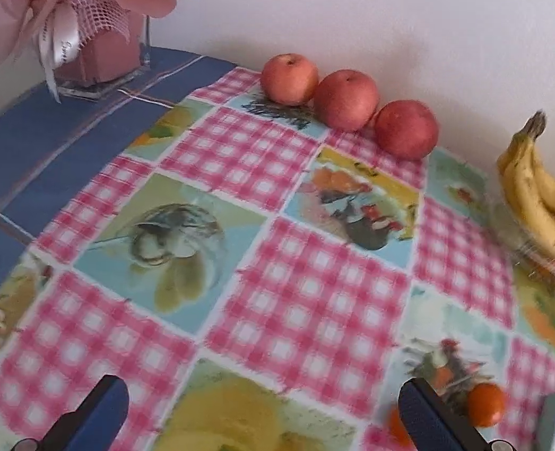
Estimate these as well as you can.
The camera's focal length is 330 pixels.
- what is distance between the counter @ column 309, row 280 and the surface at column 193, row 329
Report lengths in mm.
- 90 mm
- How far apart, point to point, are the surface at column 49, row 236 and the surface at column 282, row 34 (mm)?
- 384 mm
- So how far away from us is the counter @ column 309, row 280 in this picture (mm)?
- 236 mm
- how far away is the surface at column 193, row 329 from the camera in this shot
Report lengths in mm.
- 198 mm
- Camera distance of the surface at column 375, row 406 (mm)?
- 184 mm
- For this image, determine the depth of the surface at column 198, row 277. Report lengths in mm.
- 222 mm
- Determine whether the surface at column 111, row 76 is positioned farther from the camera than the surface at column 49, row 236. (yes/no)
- yes
